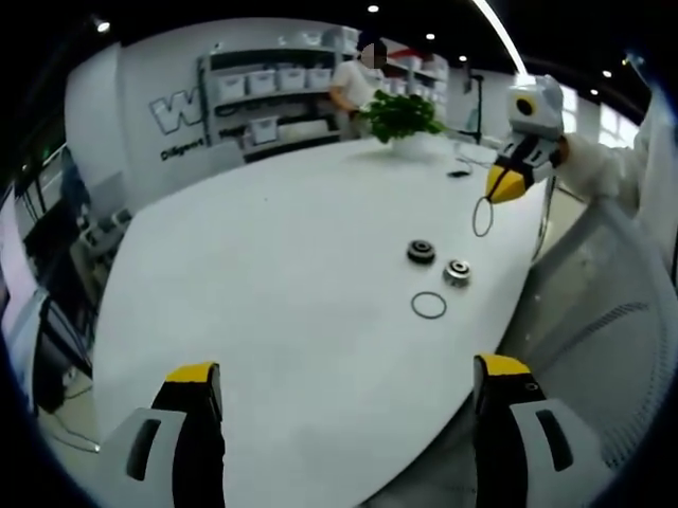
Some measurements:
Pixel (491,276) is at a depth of 11.4 in.
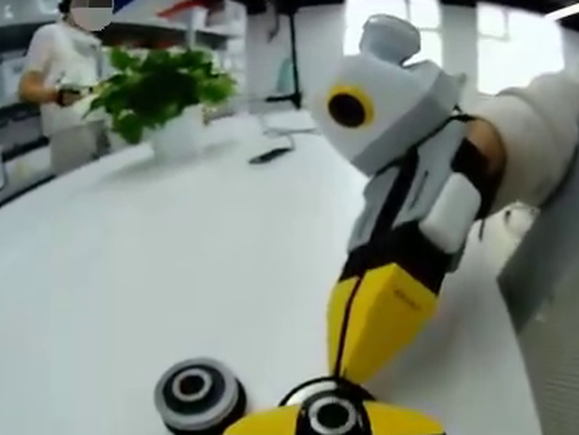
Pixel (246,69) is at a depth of 178.0 in.
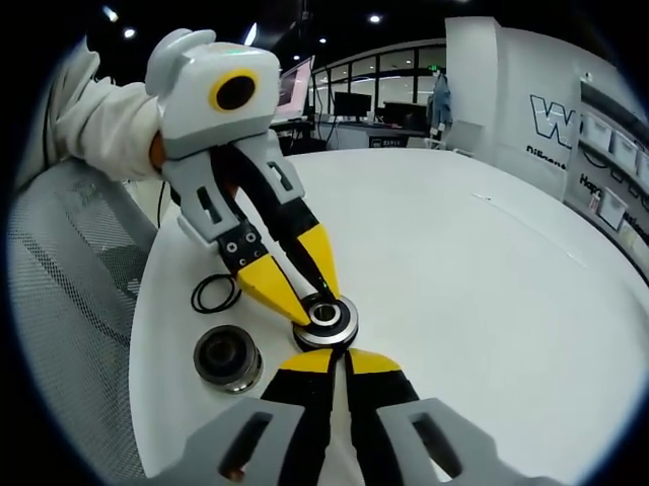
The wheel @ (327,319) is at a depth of 4.9 in.
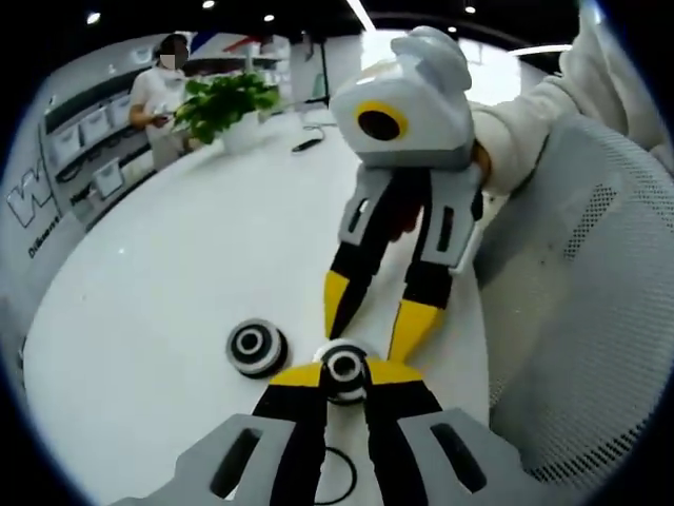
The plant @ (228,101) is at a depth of 18.7 in.
